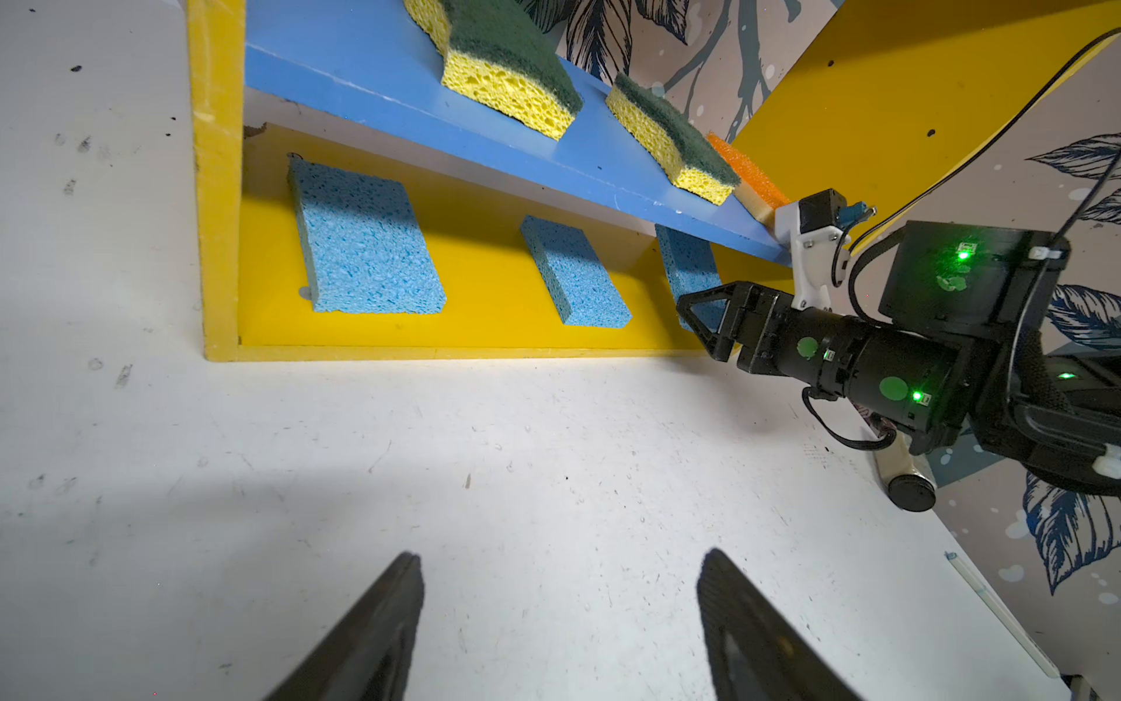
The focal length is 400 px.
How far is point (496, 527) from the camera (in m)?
0.216
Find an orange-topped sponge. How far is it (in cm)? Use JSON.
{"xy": [761, 195], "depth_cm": 35.9}
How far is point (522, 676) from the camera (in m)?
0.180
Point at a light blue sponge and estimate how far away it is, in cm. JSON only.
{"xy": [371, 271], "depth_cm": 24.3}
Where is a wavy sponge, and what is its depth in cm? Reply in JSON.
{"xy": [504, 66], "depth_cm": 16.8}
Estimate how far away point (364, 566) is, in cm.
17.4
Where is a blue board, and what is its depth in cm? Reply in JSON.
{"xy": [344, 56], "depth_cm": 13.7}
